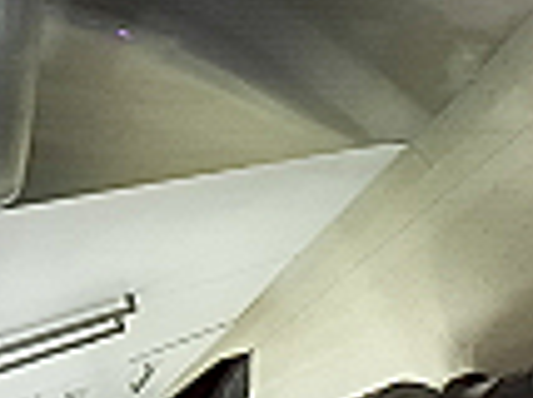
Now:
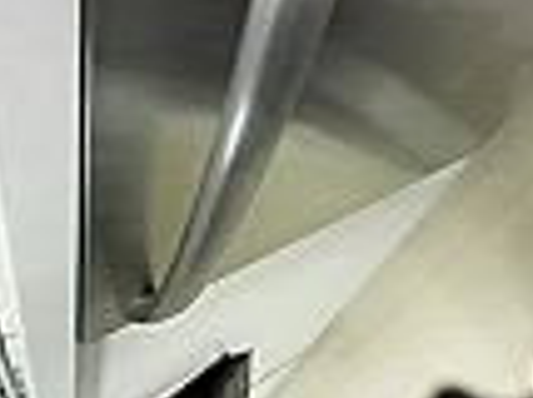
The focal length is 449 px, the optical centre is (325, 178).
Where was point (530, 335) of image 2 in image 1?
[438, 332]
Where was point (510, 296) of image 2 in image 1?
[426, 290]
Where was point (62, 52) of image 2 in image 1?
out of view
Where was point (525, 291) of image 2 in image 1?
[440, 287]
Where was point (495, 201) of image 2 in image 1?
[427, 194]
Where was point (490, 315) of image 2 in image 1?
[406, 307]
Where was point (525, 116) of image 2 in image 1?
[465, 114]
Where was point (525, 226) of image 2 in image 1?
[449, 222]
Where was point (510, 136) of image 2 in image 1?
[449, 132]
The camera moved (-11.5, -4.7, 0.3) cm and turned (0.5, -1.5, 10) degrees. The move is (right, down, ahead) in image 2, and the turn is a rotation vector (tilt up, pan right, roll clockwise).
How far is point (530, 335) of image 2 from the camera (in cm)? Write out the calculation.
In image 1: (438, 332)
Lens distortion: small
With the camera's turn undone = (438, 332) rotated by (-0.5, 1.5, -10) degrees = (477, 314)
Disparity in x = 477 - 530 = -53 px
Pixels from centre = 477 - 325 = 152 px
Depth = (focal length · move right - pixels from centre · move ahead) / disparity = (449 · (-11.5) - 152 · 0.3) / (-53) = (-5163.5 - 45.6) / (-53) = -5209.1 / (-53) = 98.3 cm
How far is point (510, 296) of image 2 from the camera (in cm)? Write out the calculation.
In image 1: (426, 290)
Lens distortion: small
With the camera's turn undone = (426, 290) rotated by (-0.5, 1.5, -10) degrees = (457, 274)
Disparity in x = 457 - 510 = -53 px
Pixels from centre = 457 - 325 = 132 px
Depth = (focal length · move right - pixels from centre · move ahead) / disparity = (449 · (-11.5) - 132 · 0.3) / (-53) = (-5163.5 - 39.6) / (-53) = -5203.1 / (-53) = 98.2 cm
